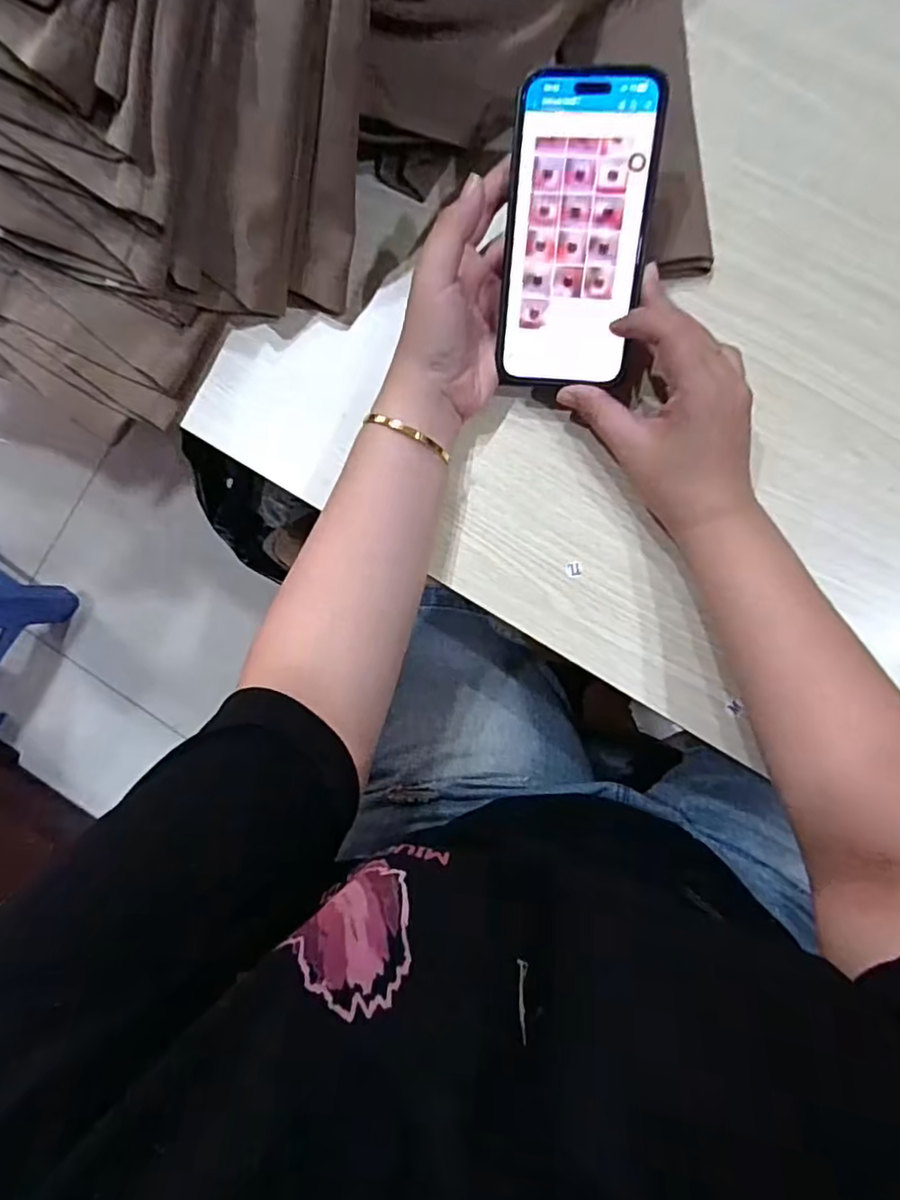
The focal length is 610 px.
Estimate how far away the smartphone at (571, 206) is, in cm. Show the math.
Edge pixels: (597, 68), (556, 387)
True size across the view: about 18.8 cm
Size in pixels = sqrt((597 - 556)^2 + (387 - 68)^2) = 322 px
Depth = focal length * true size / size in pixels = 610 * 18.8 / 322 = 35.6 cm
